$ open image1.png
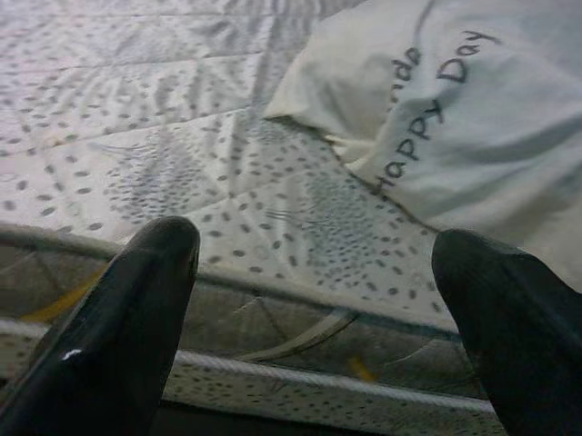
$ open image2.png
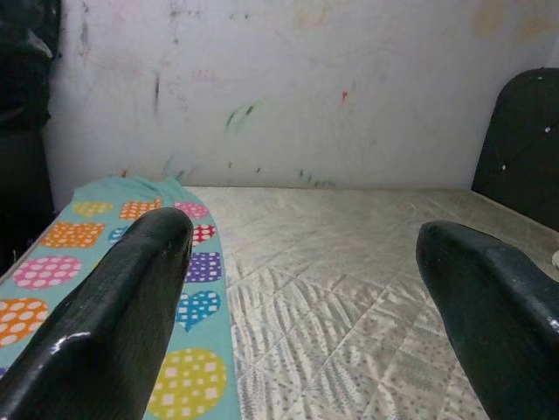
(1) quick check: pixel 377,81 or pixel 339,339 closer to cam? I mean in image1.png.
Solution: Pixel 339,339
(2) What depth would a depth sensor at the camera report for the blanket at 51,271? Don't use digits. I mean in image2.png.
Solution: Seventy-eight centimetres
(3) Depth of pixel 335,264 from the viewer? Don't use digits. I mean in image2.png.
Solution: Ninety-three centimetres
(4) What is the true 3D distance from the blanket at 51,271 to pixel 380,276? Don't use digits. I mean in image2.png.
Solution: Seventy-seven centimetres
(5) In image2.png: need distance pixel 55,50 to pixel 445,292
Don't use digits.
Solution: One hundred forty-three centimetres
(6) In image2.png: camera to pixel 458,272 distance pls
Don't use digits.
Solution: Eight centimetres
